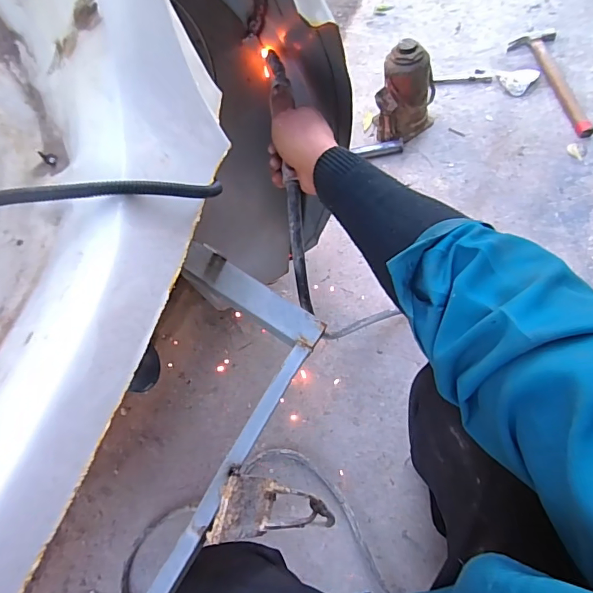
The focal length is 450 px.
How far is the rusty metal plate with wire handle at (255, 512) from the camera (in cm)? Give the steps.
Edge pixels: (206, 537), (335, 518)
Real size ≈ 16.2 cm
Apparent size = √((335 − 206)² + (537 − 518)²) = 130 px
Distance = focal length × real size ÷ apparent size = 450 × 16.2 ÷ 130 = 56.1 cm
